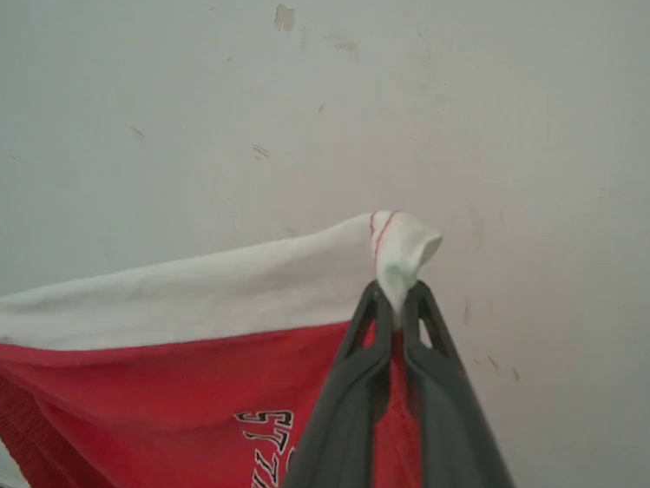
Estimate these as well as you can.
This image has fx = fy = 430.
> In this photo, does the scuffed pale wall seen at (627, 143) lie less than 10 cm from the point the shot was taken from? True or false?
False
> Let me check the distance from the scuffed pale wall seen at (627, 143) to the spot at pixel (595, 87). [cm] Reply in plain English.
Between the scuffed pale wall seen at (627, 143) and the spot at pixel (595, 87), the distance is 3.9 cm.
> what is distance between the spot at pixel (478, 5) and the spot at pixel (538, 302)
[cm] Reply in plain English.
distance from the spot at pixel (478, 5) to the spot at pixel (538, 302) is roughly 20.7 cm
